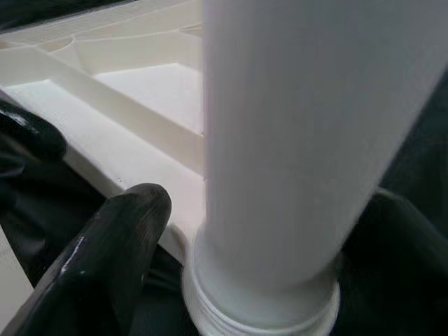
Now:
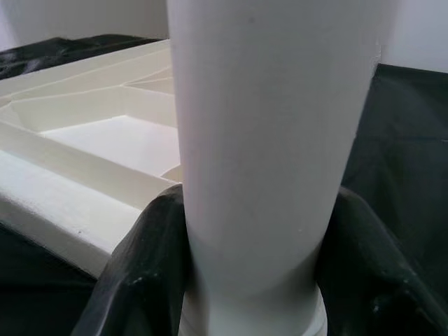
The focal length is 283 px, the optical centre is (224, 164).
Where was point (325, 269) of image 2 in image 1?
on the gripper
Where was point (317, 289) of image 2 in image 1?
on the gripper
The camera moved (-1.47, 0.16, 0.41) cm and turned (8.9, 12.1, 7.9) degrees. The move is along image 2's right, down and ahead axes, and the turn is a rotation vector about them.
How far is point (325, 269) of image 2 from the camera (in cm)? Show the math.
Match in image 1: it moves with the camera, so can't triangulate
Depth ≈ 6.7 cm
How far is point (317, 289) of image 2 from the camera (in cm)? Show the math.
Match in image 1: it moves with the camera, so can't triangulate
Depth ≈ 7.6 cm
